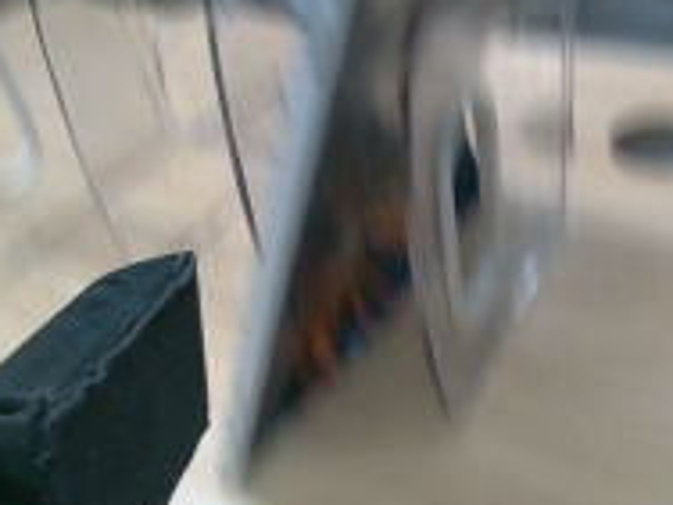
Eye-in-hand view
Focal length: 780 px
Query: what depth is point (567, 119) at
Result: 31.4 cm
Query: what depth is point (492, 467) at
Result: 25.7 cm
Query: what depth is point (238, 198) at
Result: 40.5 cm
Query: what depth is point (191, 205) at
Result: 40.8 cm
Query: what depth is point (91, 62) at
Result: 32.4 cm
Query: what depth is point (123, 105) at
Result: 35.5 cm
